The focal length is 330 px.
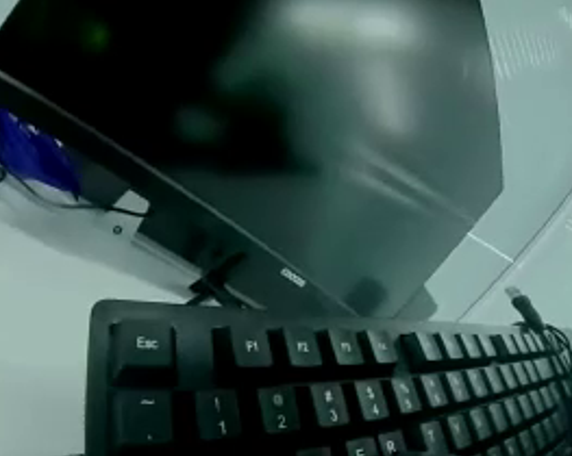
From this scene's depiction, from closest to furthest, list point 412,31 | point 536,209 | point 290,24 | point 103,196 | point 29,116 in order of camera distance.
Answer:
1. point 29,116
2. point 290,24
3. point 412,31
4. point 103,196
5. point 536,209

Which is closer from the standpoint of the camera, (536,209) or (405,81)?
(405,81)

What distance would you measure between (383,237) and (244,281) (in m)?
0.212

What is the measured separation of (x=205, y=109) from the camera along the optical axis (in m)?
0.211

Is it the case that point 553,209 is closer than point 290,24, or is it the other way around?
point 290,24

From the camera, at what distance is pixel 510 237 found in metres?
0.863

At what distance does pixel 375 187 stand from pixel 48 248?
32.2 cm

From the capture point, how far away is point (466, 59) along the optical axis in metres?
0.334

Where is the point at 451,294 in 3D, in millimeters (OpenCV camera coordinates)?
(458, 168, 854)

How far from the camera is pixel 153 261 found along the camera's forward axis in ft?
1.284

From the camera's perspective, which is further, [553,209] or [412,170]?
[553,209]

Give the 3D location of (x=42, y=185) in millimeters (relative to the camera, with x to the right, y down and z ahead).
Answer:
(-276, -60, 325)

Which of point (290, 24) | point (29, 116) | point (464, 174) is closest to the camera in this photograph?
point (29, 116)

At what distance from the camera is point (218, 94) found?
0.694 ft

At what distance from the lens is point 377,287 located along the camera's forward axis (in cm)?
46.3

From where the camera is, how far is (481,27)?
32.3 cm

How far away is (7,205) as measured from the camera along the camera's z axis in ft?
0.814

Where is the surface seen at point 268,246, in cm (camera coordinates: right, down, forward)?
(-1.6, 1.7, 30.1)

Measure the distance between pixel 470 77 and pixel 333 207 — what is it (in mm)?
227

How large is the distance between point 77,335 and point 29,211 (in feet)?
0.512

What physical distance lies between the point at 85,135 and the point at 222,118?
88mm

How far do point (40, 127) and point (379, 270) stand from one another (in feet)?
1.326

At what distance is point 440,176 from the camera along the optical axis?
1.361 feet
